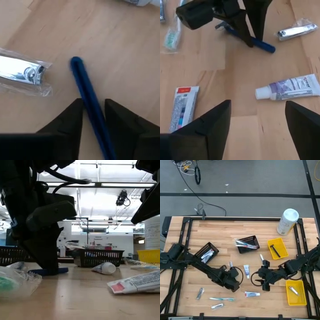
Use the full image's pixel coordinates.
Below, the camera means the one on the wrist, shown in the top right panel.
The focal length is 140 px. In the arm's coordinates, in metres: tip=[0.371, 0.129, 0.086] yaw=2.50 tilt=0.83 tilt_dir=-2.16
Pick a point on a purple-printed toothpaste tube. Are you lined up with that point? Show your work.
Purple-printed toothpaste tube: at (289, 87)
Where the gripper would land if it went straight down: (258, 126)
Offset right in the picture ≈ 0.043 m
Offset up in the picture ≈ 0.051 m
Picture right, in the arm's axes = (cos(yaw), sin(yaw)) = (cos(2.50), sin(2.50)) = (-0.801, 0.598)
Picture up, in the arm's axes = (-sin(yaw), cos(yaw)) = (-0.598, -0.801)
Move = offset right × picture right + offset up × picture up = 0.043 × (-0.801, 0.598) + 0.051 × (-0.598, -0.801) = (-0.065, -0.015) m
Goal = tip + move = (0.371, 0.129) + (-0.065, -0.015) = (0.306, 0.114) m
Distance to move = √((-0.065)² + (-0.015)²) = 0.067 m
Lined up (within 0.02 m)? 0.067 ≥ 0.02, so no
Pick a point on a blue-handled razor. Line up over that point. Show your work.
Blue-handled razor: at (259, 43)
Where the gripper would land if it went straight down: (258, 126)
Offset right in the picture ≈ 0.005 m
Offset up in the picture ≈ 0.137 m
Picture right, in the arm's axes = (cos(yaw), sin(yaw)) = (cos(2.50), sin(2.50)) = (-0.801, 0.598)
Picture up, in the arm's axes = (-sin(yaw), cos(yaw)) = (-0.598, -0.801)
Move = offset right × picture right + offset up × picture up = 0.005 × (-0.801, 0.598) + 0.137 × (-0.598, -0.801) = (-0.086, -0.107) m
Goal = tip + move = (0.371, 0.129) + (-0.086, -0.107) = (0.285, 0.022) m
Distance to move = √((-0.086)² + (-0.107)²) = 0.137 m
Already lined up (within 0.02 m)? 0.137 ≥ 0.02, so no
